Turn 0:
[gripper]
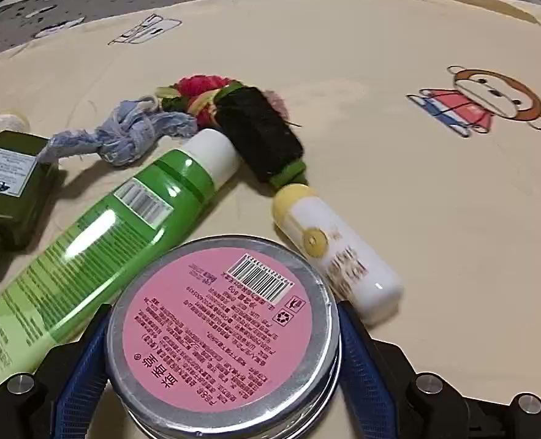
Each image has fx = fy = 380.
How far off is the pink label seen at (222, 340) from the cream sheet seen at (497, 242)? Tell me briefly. Approximately 12.6 centimetres.
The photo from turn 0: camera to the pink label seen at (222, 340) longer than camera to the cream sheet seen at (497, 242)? No.
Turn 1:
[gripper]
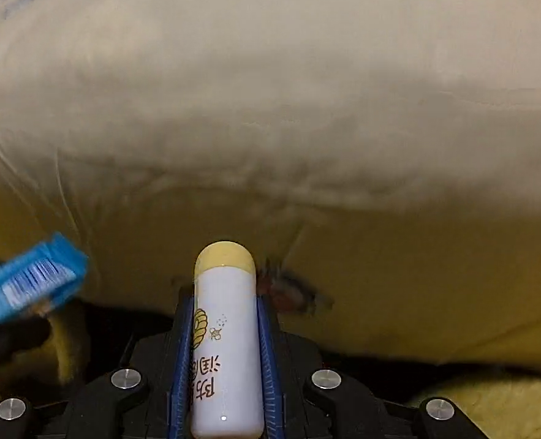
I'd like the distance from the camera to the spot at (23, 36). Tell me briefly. Around 21.2 centimetres.
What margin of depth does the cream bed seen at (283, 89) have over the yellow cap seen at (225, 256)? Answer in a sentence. Depth difference is 2.2 centimetres.
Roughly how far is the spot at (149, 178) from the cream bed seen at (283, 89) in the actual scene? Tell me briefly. About 7.6 centimetres, straight-line.
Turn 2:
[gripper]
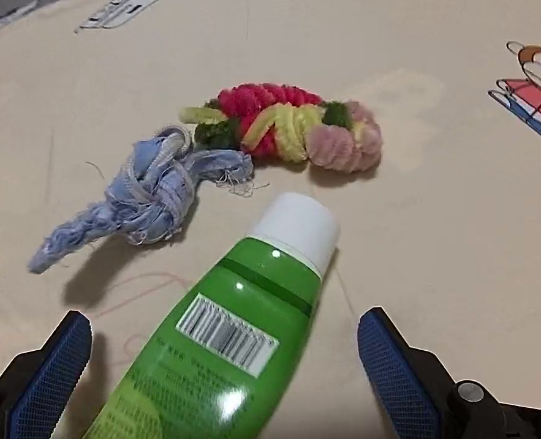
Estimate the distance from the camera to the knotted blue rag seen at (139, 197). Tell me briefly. 12.9 centimetres.
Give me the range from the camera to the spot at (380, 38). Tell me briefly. About 21.1 centimetres from the camera.
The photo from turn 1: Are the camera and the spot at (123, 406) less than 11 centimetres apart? Yes.
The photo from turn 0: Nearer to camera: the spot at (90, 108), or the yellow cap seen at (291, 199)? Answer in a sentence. I'd say the yellow cap seen at (291, 199).
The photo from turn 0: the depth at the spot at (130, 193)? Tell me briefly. Close to 15.9 centimetres.
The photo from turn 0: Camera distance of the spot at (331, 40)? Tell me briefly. 30.6 centimetres or so.
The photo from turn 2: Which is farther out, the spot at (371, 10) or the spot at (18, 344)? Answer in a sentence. The spot at (371, 10) is further away.
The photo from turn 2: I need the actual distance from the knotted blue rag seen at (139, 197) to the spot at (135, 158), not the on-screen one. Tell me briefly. Around 1.5 centimetres, point to point.
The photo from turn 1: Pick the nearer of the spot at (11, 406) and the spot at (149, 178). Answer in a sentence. Pretty sure it's the spot at (11, 406).
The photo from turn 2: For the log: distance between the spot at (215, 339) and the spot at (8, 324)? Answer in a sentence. It comes to 9.1 centimetres.
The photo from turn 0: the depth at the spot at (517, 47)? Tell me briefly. Somewhere near 30.1 centimetres.
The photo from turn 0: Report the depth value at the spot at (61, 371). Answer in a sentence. That's 7.5 centimetres.
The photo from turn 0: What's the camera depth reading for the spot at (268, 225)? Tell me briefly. Close to 16.2 centimetres.
